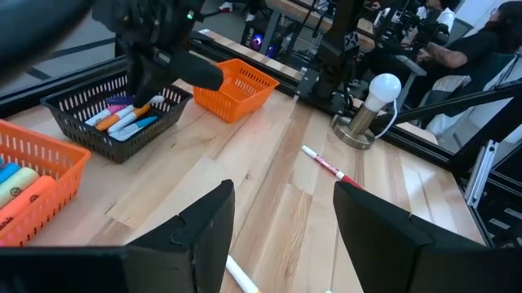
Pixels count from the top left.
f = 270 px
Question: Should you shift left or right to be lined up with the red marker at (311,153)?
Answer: Right, I think.

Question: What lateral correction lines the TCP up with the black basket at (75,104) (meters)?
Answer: Maybe 0.250 m left.

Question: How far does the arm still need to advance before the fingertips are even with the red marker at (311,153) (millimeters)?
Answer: Roughly 353 mm.

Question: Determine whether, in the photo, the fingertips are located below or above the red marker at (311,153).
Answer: The fingertips appear below the red marker at (311,153) in the photo.

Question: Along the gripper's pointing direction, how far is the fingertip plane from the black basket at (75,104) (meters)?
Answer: It's 0.236 m.

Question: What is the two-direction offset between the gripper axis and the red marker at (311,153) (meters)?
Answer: Shift 0.076 m right and 0.116 m down.

